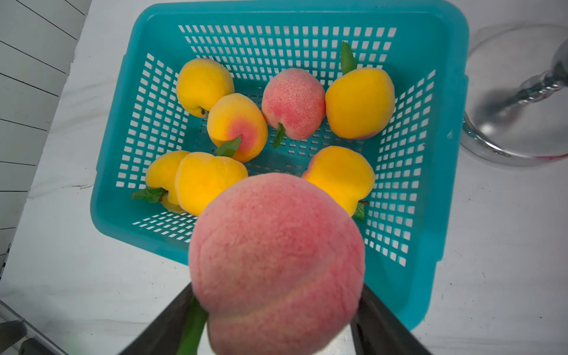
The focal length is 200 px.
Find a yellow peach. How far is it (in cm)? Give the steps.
Position in the image: (235, 119)
Endpoints: (213, 106), (263, 146)
Apparent size = sqrt((263 - 213)^2 + (146 - 106)^2) = 64 px
Actual size ≈ 7.5 cm
Depth = focal length * actual size / apparent size = 200 * 7.5 / 64 = 23.4 cm
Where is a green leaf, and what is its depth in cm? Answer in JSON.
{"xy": [348, 59], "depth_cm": 21.7}
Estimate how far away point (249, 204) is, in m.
0.077
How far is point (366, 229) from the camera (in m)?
0.248
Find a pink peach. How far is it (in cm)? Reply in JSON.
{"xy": [277, 248], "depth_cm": 6.8}
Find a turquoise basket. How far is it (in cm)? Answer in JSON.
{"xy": [261, 37], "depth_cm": 22.9}
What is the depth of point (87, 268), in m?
0.356
